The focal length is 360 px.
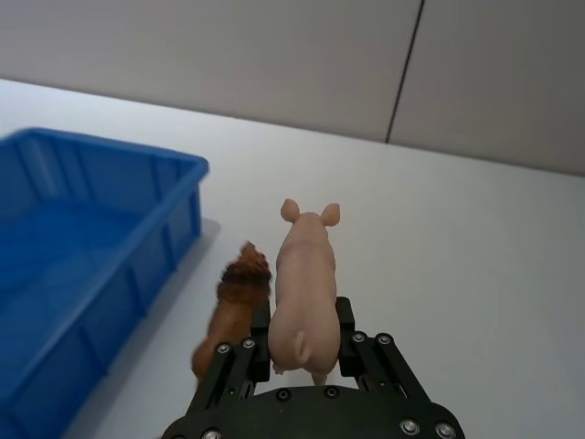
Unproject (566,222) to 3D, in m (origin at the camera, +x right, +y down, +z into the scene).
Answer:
(0.316, 0.003, 0.410)

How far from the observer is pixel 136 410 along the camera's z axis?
21.2 cm

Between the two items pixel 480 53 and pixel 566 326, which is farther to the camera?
pixel 480 53

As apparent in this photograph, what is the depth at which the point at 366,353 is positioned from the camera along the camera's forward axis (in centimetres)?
14.2

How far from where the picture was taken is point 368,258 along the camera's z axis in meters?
0.34

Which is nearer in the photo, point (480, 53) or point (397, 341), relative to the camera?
point (397, 341)

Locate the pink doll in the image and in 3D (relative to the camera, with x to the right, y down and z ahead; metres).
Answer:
[304, 265], at (0.006, 0.021, 0.164)

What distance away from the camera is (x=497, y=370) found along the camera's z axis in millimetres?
253

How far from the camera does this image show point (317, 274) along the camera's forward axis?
0.16 metres

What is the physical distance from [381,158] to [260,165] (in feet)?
0.55

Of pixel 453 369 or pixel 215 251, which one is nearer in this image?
pixel 453 369

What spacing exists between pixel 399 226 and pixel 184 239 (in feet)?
0.71

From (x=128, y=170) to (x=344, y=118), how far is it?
1.074ft

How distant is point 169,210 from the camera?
255 millimetres

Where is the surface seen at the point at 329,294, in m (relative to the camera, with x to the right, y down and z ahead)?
(0.017, 0.033, 0.158)

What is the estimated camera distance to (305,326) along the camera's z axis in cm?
14.7

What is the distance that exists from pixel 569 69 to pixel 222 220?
458mm

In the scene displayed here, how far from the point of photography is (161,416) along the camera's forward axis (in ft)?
0.69
